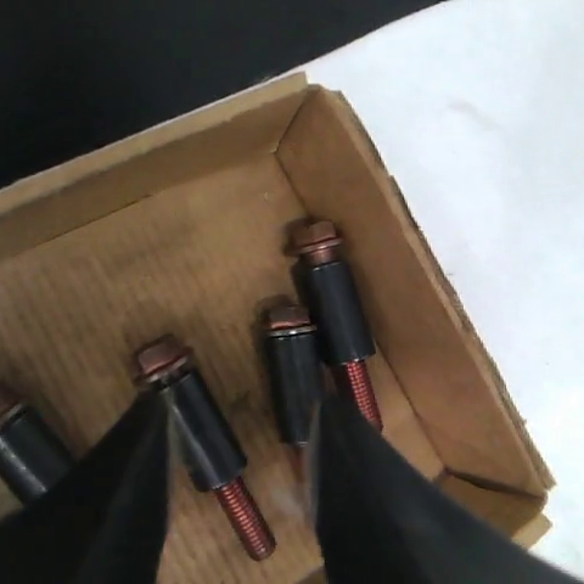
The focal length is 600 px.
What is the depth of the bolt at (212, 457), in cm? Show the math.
Physical span ≈ 7.2 cm
Edge pixels: (153, 342), (264, 557)
Apparent span = √((264 − 153)² + (557 − 342)²) = 242 px
Distance = focal length × physical span / apparent span = 600 × 7.2 / 242 = 17.9 cm
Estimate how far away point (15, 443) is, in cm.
15.8
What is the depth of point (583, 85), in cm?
26.7
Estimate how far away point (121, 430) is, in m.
0.10
